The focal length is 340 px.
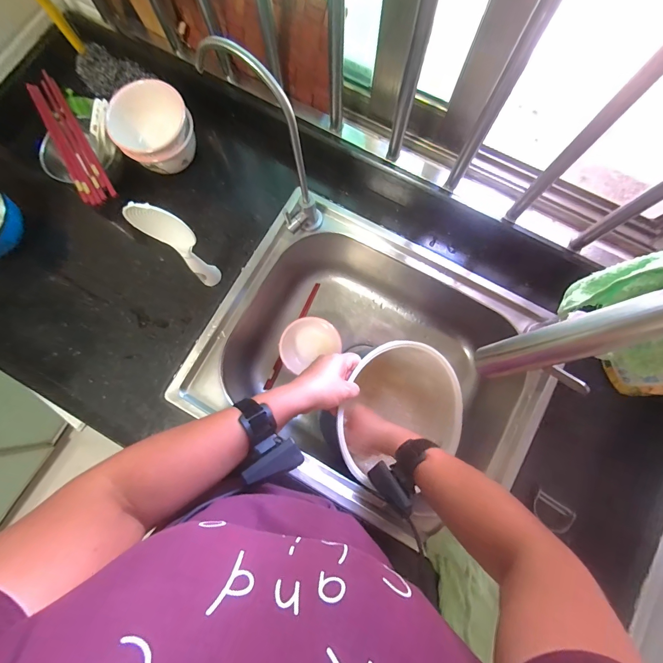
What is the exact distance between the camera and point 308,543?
0.247 meters

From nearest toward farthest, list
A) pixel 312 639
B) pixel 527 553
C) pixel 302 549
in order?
pixel 312 639, pixel 302 549, pixel 527 553

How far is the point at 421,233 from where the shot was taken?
1.828ft

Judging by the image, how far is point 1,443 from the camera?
103.6 cm

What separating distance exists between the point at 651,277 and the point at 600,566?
44.5 centimetres

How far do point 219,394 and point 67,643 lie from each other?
1.227 ft

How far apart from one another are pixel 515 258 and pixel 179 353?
0.533 m

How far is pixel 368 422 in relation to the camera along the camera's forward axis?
51.3 centimetres

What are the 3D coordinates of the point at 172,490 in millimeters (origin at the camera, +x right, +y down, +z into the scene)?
(-152, 152, 328)

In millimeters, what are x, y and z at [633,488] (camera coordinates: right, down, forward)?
(402, 209, 456)

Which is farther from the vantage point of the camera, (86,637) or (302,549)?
(302,549)

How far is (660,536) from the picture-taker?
16.00 inches

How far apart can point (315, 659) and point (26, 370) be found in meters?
0.560

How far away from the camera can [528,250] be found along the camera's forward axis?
513 millimetres

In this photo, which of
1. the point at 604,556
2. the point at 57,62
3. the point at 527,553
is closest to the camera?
the point at 527,553

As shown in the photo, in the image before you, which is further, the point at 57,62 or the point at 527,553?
the point at 57,62

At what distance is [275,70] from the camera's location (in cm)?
47.8

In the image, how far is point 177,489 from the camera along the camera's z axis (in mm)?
332

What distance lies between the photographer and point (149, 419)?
49.8cm

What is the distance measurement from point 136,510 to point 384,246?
1.568ft

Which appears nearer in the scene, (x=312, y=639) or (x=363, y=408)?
(x=312, y=639)

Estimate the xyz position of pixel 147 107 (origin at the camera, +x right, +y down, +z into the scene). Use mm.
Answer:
(-279, -339, 520)

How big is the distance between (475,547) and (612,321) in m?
0.288
